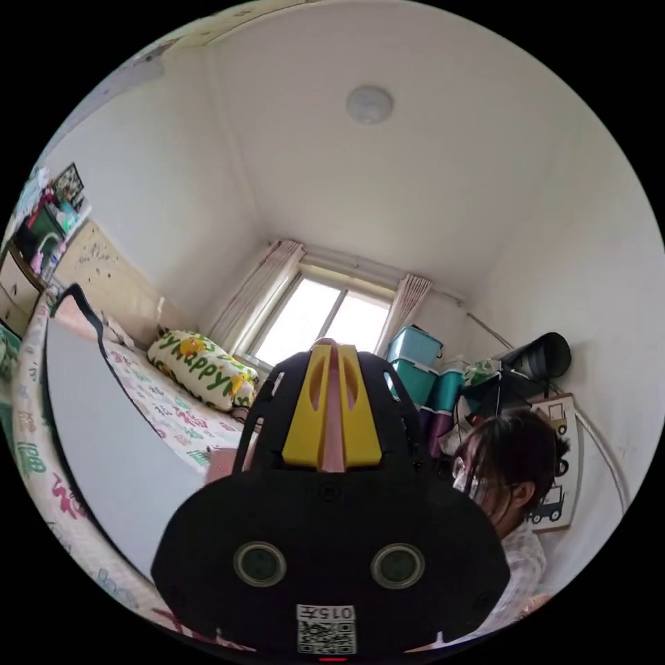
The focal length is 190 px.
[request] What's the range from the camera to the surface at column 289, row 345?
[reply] 2.35 m.
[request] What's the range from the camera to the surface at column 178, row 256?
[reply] 1.59 m.
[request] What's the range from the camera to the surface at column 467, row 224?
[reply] 1.50 m.
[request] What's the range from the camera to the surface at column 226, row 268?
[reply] 2.31 m.
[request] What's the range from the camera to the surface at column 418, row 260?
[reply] 2.21 m.
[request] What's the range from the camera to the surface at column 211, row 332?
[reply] 2.06 m.
